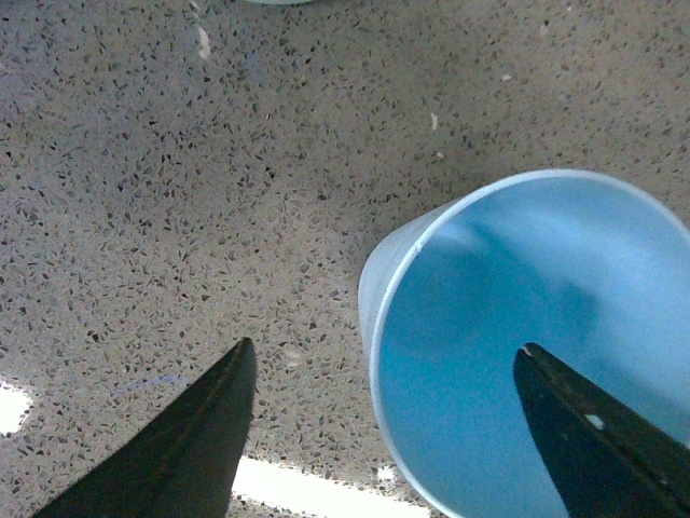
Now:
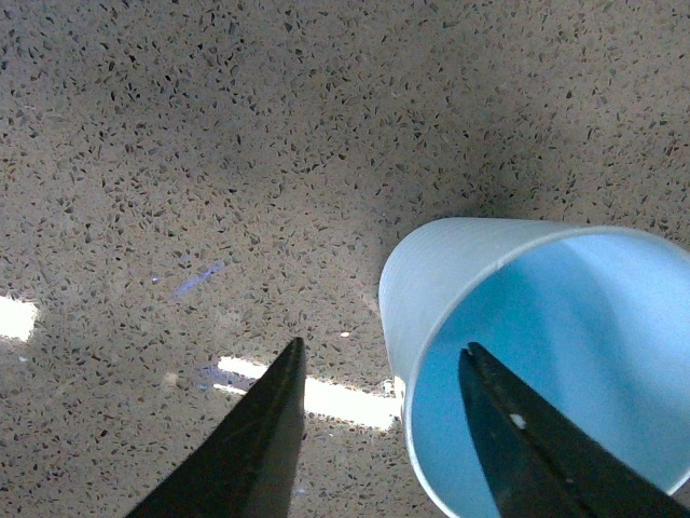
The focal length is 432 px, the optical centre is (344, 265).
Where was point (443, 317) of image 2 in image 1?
moved
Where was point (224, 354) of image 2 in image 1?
out of view
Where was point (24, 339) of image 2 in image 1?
out of view
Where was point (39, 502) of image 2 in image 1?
out of view
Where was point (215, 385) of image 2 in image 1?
out of view
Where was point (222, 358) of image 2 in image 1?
out of view
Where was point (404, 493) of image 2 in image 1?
out of view
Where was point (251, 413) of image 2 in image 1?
on the gripper
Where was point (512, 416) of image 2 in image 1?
on the gripper
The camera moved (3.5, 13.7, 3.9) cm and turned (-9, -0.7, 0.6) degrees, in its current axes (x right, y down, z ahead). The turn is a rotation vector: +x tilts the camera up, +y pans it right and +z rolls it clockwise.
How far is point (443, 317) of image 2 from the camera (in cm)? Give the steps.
Match in image 1: it moved, so can't triangulate
Depth ≈ 8.1 cm
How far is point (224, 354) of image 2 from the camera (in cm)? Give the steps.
Match in image 1: out of view, so can't triangulate
Depth ≈ 16.8 cm
